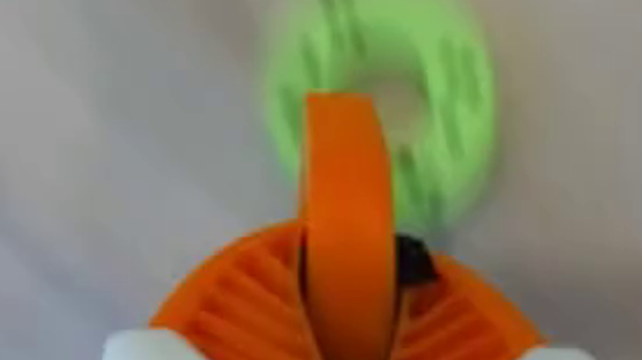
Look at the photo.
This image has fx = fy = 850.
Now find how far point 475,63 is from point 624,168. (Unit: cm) Approximately 7.4 cm.
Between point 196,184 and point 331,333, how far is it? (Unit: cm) Approximately 17.7 cm.
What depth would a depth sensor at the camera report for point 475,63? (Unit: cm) Approximately 31.6 cm.
